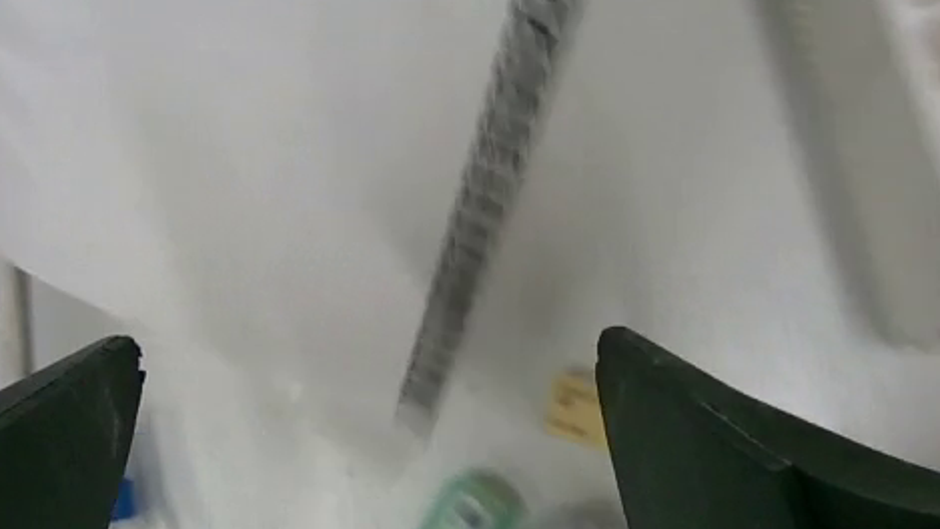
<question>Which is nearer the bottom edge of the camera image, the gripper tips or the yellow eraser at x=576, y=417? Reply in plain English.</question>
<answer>The yellow eraser at x=576, y=417 is closer to the bottom edge than the gripper tips.</answer>
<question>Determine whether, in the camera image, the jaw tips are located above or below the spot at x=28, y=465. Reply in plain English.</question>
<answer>In the camera image, the jaw tips are above the spot at x=28, y=465.</answer>
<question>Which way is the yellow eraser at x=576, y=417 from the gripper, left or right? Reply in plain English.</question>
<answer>To grasp the yellow eraser at x=576, y=417, the jaws have to slide right.</answer>
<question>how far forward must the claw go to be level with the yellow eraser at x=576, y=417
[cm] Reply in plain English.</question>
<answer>The remaining forward travel before the fingers are even with the yellow eraser at x=576, y=417 is 5.5 cm.</answer>
